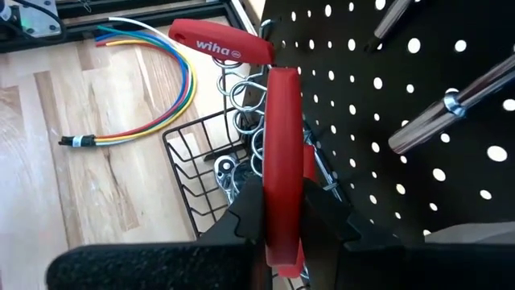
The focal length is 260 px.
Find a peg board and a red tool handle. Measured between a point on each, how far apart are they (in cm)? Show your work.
Peg board: at (368, 91), depth ≈ 13.3 cm
Red tool handle: at (213, 39), depth ≈ 17.9 cm
Offset in the image plane ≈ 10.0 cm
Depth offset = 17.9 - 13.3 = 4.6 cm
Total distance = sqrt(offset in the image plane^2 + depth offset^2) = sqrt(10.0^2 + 4.6^2) = 11.0 cm
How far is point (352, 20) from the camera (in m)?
0.128
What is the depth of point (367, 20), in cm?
12.0
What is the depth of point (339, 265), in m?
0.063
